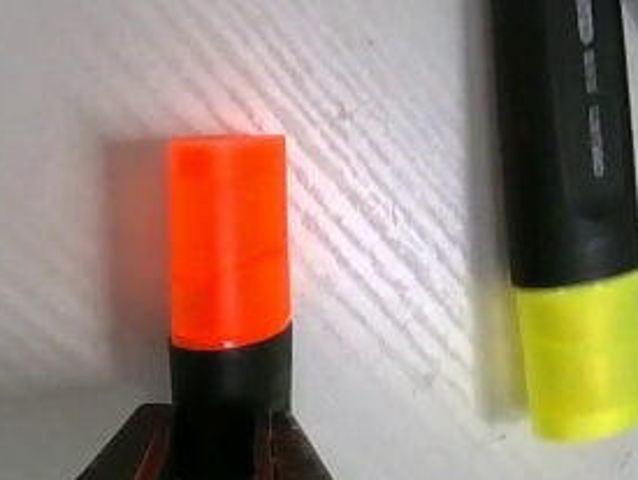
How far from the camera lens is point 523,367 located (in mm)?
189

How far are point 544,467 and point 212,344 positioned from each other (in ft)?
0.302

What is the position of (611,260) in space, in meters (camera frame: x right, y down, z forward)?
(0.055, 0.004, 0.175)

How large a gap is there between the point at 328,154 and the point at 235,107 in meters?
0.019

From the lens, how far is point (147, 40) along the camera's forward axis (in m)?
0.151

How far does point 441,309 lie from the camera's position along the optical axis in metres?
0.180

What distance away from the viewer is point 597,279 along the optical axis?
174mm

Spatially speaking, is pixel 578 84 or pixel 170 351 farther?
pixel 578 84

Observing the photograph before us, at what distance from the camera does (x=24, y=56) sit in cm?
14.3

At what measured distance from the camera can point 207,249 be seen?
0.450ft

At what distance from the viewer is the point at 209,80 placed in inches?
6.14

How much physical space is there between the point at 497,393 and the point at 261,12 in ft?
0.292

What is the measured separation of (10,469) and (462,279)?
3.63 inches

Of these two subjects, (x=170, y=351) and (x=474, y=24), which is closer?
(x=170, y=351)

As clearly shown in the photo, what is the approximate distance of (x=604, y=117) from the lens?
172mm

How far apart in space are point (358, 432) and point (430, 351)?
0.021 metres

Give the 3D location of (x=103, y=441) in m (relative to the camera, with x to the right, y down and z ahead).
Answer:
(-0.038, 0.035, 0.155)

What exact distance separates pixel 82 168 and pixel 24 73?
0.017 meters

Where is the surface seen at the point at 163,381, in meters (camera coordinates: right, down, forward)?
(-0.028, 0.025, 0.158)

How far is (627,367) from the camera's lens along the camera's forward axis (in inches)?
7.08
